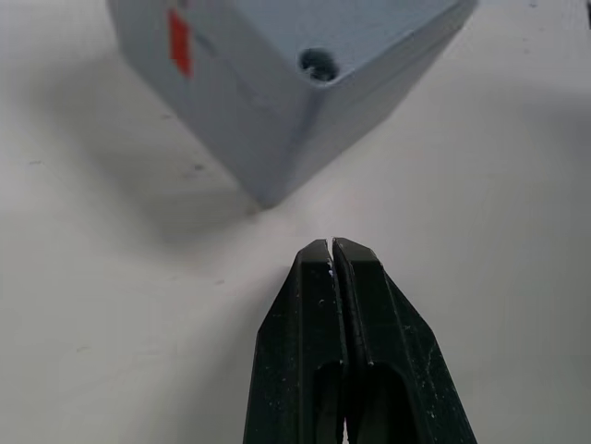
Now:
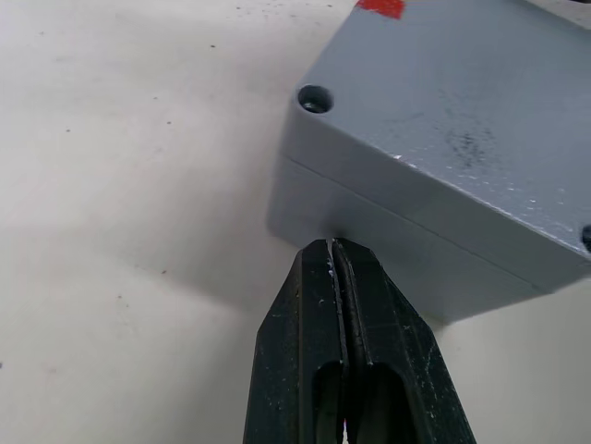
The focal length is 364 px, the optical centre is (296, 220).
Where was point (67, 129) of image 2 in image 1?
out of view
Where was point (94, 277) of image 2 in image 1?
out of view
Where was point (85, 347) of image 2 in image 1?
out of view
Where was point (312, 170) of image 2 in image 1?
moved
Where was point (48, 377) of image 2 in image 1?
out of view
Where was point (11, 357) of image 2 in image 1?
out of view
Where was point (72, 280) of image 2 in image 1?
out of view
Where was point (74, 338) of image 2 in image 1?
out of view
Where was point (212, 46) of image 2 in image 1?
out of view
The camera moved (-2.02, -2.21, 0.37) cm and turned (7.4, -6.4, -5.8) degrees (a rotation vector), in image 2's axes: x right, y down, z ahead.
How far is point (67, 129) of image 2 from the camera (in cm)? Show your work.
Match in image 1: out of view, so can't triangulate
Depth by eye: about 12.2 cm
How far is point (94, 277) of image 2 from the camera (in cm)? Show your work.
Match in image 1: out of view, so can't triangulate
Depth by eye: about 10.2 cm
